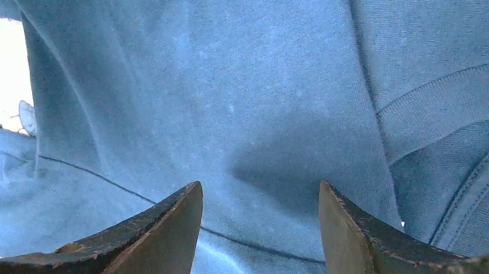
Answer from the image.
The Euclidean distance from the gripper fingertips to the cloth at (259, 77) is 5.1 centimeters.
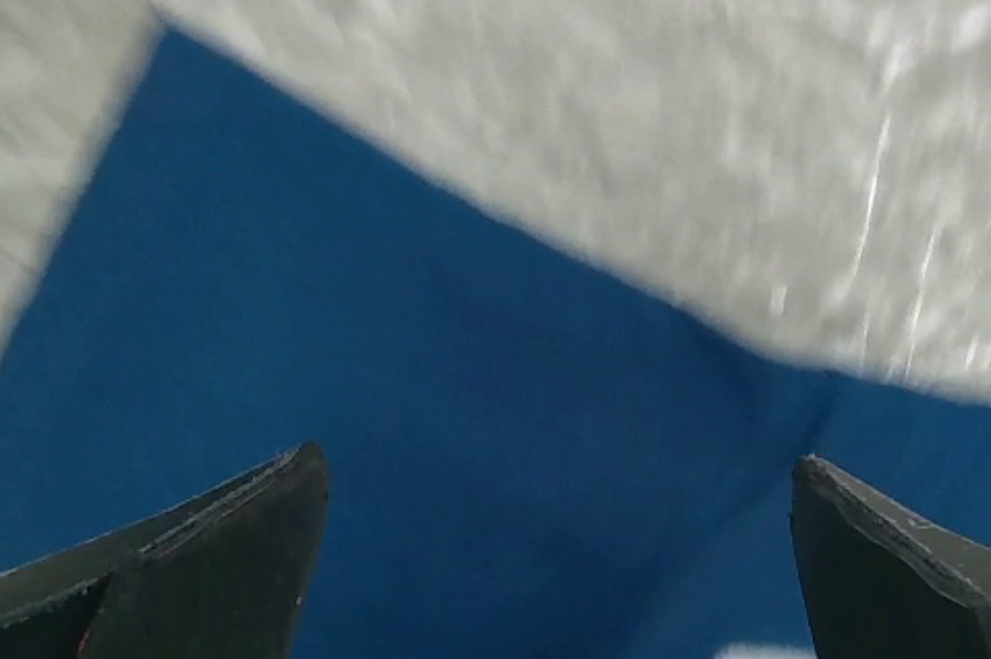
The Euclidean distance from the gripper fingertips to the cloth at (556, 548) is 14.8 centimeters.
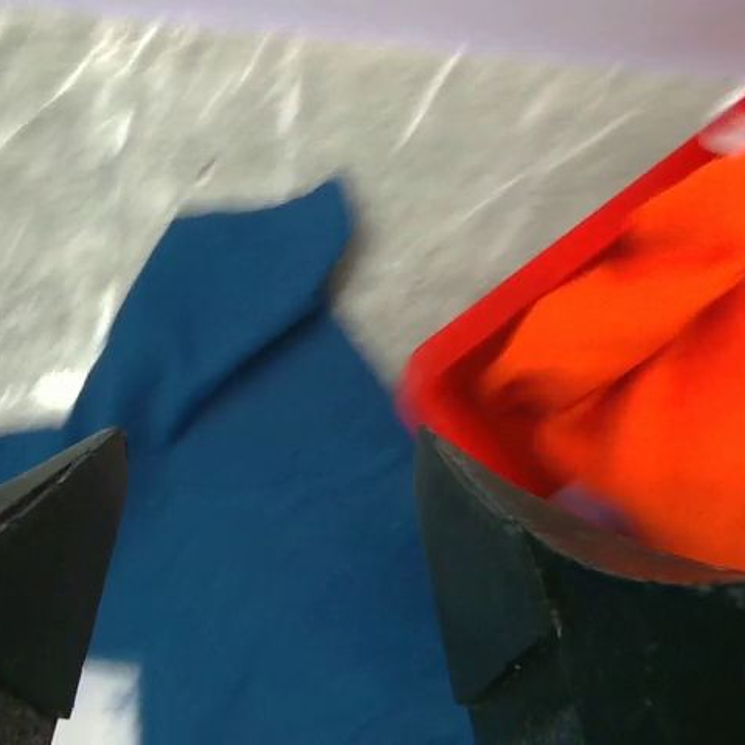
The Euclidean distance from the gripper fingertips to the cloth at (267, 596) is 17.9 centimeters.
